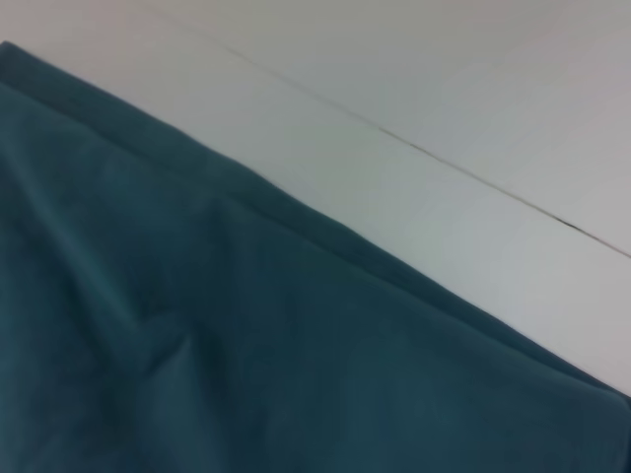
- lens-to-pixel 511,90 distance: 17.1 inches
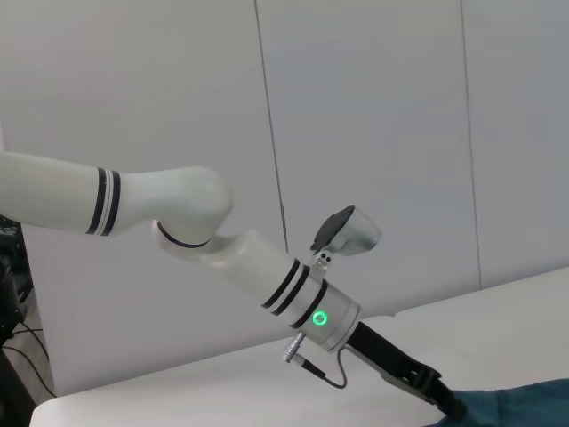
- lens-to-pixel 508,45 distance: 36.4 inches
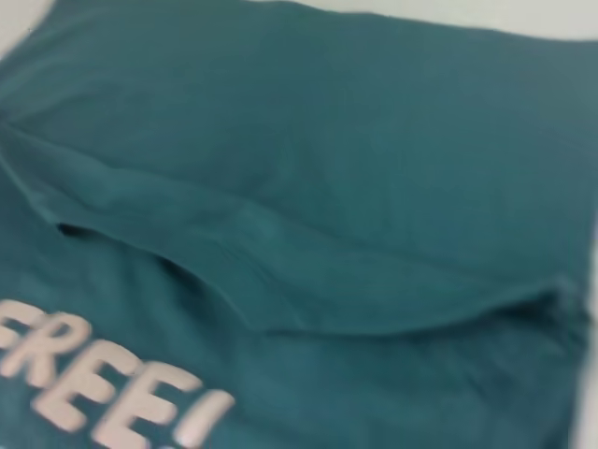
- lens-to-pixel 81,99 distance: 18.3 inches
